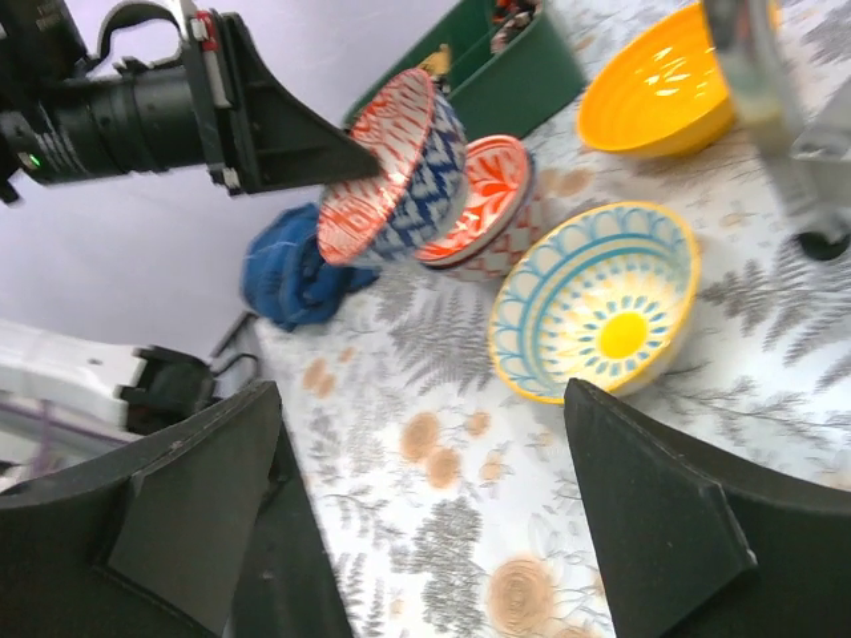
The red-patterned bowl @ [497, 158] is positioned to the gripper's right.
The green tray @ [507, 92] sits 409 mm from the gripper's fingertips.
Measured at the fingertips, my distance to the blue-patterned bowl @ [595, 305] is 207 mm.
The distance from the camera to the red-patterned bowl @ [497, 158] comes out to 410 mm.
